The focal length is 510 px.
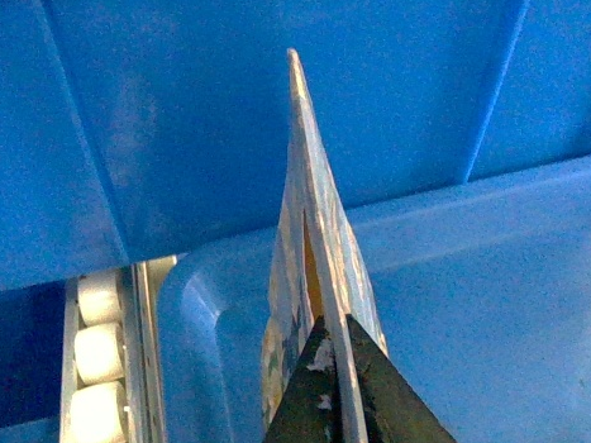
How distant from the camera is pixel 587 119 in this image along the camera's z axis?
28.6 centimetres

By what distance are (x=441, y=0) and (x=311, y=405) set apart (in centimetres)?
18.3

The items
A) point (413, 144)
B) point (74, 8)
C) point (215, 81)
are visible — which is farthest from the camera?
point (413, 144)

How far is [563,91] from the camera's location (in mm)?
264

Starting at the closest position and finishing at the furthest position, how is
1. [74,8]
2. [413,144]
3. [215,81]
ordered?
[74,8] → [215,81] → [413,144]

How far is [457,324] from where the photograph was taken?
0.827 ft

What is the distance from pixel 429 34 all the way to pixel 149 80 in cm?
11.7

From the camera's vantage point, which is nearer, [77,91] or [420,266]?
[77,91]

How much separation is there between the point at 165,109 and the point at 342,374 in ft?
0.50

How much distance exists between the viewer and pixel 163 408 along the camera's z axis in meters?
0.20

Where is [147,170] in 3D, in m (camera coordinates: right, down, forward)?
(-0.064, -0.023, 0.221)

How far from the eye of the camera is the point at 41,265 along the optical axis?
24.4 centimetres

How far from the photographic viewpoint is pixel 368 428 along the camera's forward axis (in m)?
0.07

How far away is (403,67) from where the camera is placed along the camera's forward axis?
8.77 inches

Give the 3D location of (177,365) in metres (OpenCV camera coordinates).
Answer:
(-0.049, 0.060, 0.214)

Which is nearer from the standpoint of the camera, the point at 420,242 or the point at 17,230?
the point at 17,230

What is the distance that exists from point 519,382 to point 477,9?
16.5 cm

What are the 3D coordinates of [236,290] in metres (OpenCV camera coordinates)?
(-0.029, 0.035, 0.257)

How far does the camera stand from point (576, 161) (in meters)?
0.29

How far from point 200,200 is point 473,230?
15.1 cm

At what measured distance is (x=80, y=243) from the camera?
0.788 ft

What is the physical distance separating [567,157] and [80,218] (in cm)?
27.3

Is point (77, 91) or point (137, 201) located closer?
point (77, 91)
